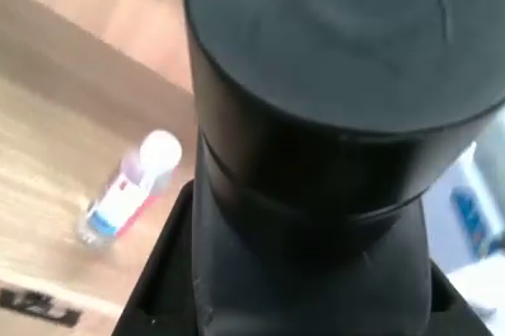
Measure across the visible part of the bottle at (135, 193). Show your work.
True size ≈ 4.5 cm
Edges: (115, 176), (147, 203)
Apparent size = √((147 - 115)² + (203 - 176)²) = 42 px
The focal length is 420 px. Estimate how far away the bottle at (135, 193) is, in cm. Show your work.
Depth = focal length × true size / apparent size = 420 × 4.5 / 42 = 45.0 cm
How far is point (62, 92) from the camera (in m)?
0.633
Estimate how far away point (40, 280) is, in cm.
48.8
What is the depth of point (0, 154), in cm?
52.6
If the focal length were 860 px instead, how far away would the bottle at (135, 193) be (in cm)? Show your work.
Depth = focal length × true size / apparent size = 860 × 4.5 / 42 = 92.1 cm
